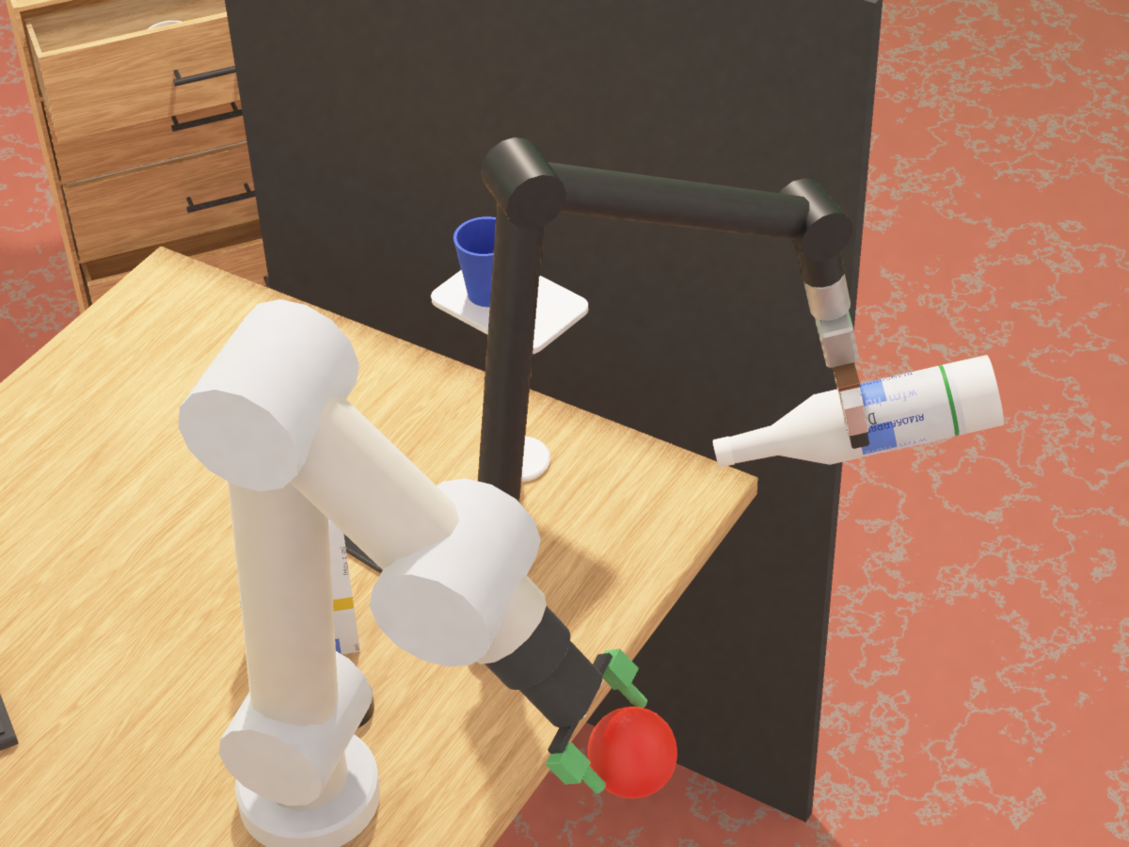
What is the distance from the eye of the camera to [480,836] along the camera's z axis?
80.72 inches

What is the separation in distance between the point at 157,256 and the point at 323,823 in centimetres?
97.1

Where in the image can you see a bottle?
[887, 414]

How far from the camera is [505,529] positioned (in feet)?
5.691

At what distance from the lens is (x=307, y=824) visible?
79.65 inches

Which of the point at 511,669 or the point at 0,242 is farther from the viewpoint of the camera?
the point at 0,242

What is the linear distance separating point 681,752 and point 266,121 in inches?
44.59

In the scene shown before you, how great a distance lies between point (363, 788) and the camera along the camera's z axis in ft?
6.736

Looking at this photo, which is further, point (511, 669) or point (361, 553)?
point (361, 553)

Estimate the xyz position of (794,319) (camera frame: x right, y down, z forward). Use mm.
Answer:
(274, -124, 2513)

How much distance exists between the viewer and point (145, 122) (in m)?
3.472

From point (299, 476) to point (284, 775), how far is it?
15.79 inches

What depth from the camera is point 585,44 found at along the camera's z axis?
2422mm

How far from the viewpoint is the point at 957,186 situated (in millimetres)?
4260

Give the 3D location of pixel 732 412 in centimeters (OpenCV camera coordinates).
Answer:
(21.2, -1.4, 267.0)

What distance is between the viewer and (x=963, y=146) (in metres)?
4.360

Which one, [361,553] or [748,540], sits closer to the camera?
[361,553]

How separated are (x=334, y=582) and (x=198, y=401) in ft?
1.740
